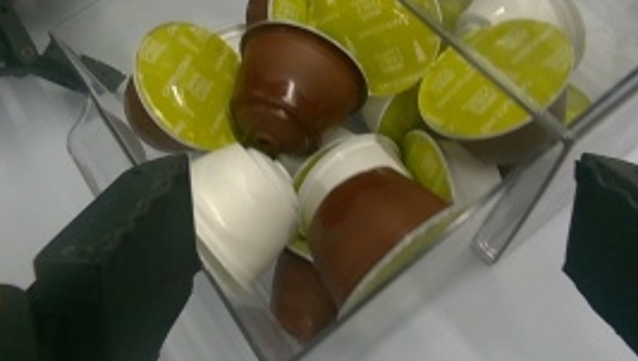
> how far away is pixel [319, 321] from the camera in this shot
About 18.8 cm.
> Please determine how far apart pixel [371, 216] and pixel [385, 10] are.
About 8.5 cm.
> Relative to the camera, is pixel [247, 254] farther off than pixel [426, 228]?
Yes.
> Can you tell if pixel [362, 302] is closer to the camera than pixel [385, 10]?
Yes.
> Between pixel [65, 135] and pixel [371, 216], what's closest to the camera?
Pixel [371, 216].
> Next, the distance between pixel [362, 302] and pixel [65, 135].
About 21.8 cm.
